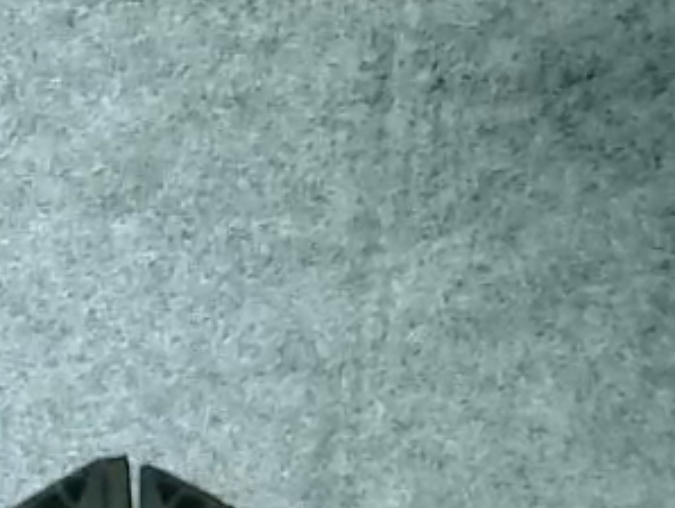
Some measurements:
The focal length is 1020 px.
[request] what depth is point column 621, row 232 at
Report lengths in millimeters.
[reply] The depth is 247 mm.
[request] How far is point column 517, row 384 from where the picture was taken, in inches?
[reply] Roughly 10 in.
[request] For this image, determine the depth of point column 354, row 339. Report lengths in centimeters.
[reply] That's 25 cm.
